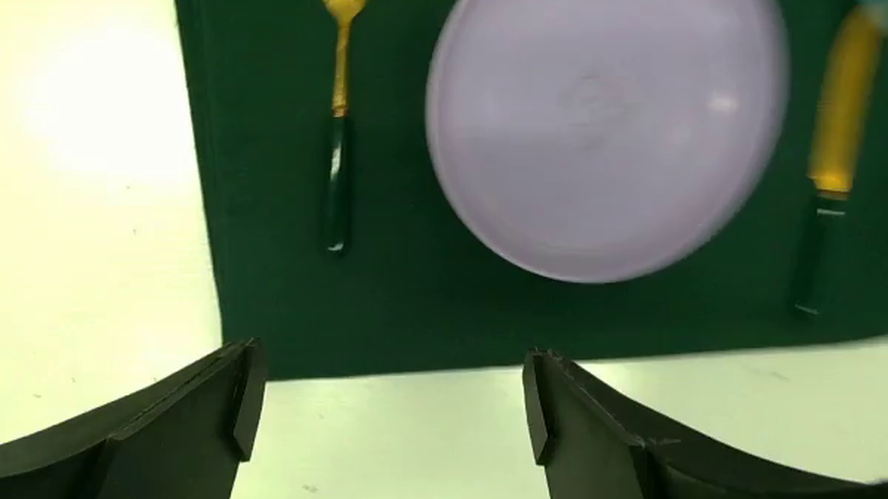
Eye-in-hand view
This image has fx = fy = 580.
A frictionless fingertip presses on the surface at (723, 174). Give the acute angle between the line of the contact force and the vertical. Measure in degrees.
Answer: 35
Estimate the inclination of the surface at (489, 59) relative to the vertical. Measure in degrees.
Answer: 79
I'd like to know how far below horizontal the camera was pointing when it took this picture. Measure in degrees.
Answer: 73
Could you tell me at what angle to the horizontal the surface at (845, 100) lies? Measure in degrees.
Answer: 2
